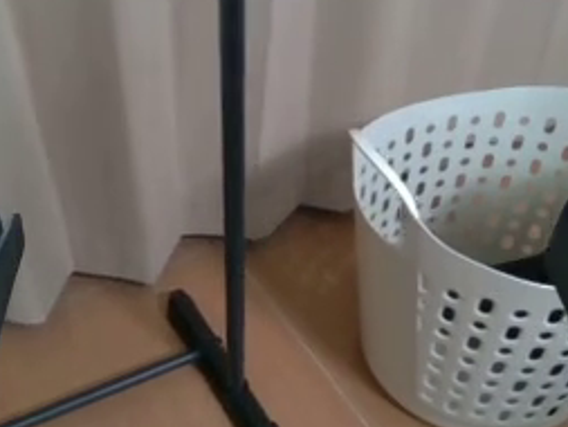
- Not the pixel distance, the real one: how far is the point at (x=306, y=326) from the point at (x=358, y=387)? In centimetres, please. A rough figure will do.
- 14 centimetres.
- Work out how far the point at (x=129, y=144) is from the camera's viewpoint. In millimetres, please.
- 943 millimetres.
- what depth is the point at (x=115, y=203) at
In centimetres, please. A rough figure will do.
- 101 centimetres.
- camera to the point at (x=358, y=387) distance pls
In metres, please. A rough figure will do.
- 1.03 metres.
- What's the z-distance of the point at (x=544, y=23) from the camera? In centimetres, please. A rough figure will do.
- 129 centimetres.
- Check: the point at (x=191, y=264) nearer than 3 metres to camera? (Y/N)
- Y.
